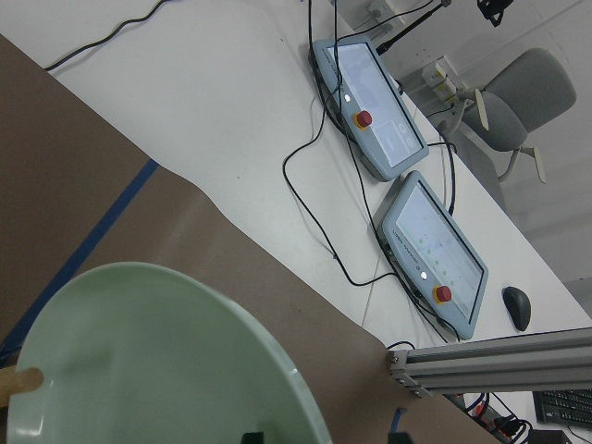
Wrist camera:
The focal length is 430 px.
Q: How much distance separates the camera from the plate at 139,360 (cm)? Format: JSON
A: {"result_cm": 21.9}
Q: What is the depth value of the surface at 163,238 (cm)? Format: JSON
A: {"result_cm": 39.5}
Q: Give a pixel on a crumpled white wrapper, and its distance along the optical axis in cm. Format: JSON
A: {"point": null, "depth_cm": null}
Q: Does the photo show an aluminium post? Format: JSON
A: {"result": true}
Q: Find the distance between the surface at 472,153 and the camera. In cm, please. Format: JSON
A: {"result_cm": 204.0}
